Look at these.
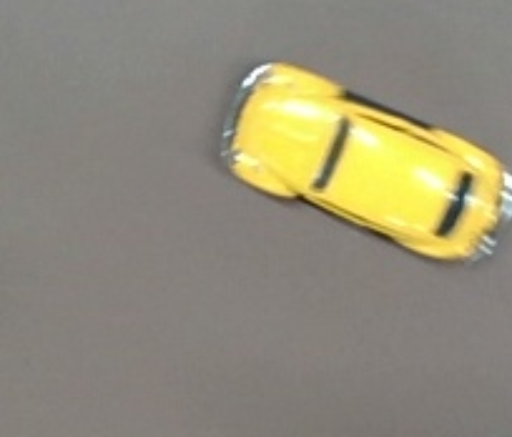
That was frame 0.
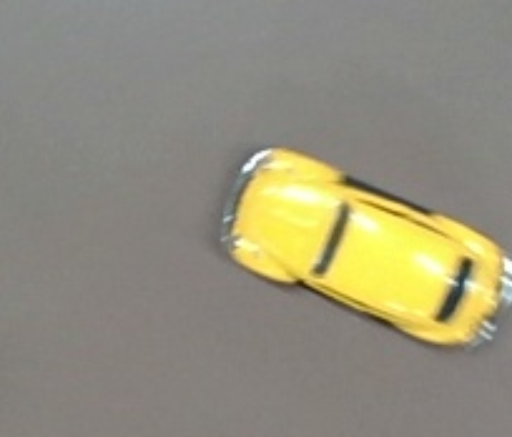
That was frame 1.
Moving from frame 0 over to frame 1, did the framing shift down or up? Up
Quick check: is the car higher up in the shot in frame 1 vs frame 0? No
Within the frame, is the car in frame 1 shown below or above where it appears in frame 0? Below
